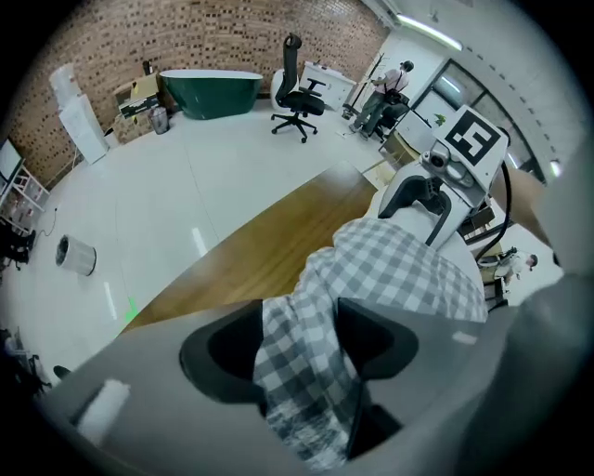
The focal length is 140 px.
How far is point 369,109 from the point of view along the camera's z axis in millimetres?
2002

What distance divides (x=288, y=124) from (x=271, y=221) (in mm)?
1903

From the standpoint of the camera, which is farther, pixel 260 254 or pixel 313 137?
pixel 313 137

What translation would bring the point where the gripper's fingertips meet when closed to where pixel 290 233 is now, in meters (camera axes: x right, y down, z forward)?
(-0.030, -0.050, 0.148)

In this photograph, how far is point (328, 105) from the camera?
2.618m

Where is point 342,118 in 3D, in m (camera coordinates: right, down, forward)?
(0.923, -2.562, 2.599)

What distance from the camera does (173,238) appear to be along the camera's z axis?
2.526 ft

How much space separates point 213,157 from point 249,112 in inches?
45.18

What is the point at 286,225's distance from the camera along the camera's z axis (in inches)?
10.41

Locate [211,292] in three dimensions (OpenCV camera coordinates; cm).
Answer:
(-13.8, 9.2, 18.3)

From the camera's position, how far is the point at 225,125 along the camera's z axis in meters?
1.384

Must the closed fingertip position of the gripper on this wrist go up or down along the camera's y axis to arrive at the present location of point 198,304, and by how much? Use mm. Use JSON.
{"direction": "down", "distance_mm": 55}

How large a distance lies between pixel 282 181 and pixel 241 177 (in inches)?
14.57

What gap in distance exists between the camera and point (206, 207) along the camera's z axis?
3.067 ft

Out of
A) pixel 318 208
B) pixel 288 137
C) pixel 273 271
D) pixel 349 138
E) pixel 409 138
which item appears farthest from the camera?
pixel 349 138

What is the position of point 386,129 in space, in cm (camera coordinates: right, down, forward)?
(208.6, -252.8, 270.1)

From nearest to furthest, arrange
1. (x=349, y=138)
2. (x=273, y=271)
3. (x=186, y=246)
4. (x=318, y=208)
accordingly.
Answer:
(x=273, y=271) < (x=318, y=208) < (x=186, y=246) < (x=349, y=138)

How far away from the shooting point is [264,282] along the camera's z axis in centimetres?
20.9

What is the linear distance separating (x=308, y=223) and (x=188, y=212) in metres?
1.049

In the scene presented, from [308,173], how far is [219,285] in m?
1.424

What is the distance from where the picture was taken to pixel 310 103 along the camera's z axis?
1.284 m

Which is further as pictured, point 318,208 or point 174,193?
point 174,193

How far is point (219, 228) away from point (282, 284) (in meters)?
0.895

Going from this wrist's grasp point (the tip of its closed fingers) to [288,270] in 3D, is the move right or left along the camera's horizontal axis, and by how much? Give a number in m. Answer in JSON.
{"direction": "left", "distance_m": 0.030}

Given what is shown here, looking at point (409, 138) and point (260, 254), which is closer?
point (260, 254)

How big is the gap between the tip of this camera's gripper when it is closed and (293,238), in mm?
153

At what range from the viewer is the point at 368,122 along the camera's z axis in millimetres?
2272
